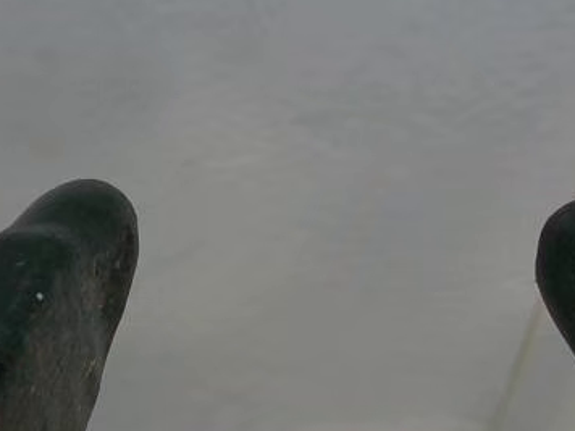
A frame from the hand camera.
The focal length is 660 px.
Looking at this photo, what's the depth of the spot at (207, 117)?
Approx. 0.294 metres

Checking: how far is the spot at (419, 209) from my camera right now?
Approx. 0.351 metres

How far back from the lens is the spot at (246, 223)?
Approx. 0.331 metres

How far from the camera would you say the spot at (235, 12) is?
Approx. 0.270 metres

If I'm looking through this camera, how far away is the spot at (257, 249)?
Approx. 0.342 metres

